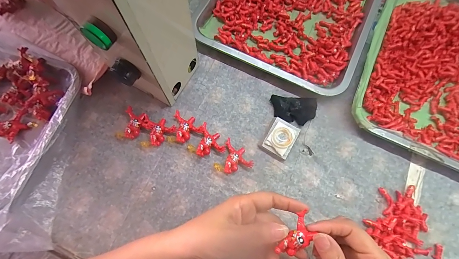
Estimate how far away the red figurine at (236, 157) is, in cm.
32.8
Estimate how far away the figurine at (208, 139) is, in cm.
33.3
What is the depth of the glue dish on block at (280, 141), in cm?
33.5
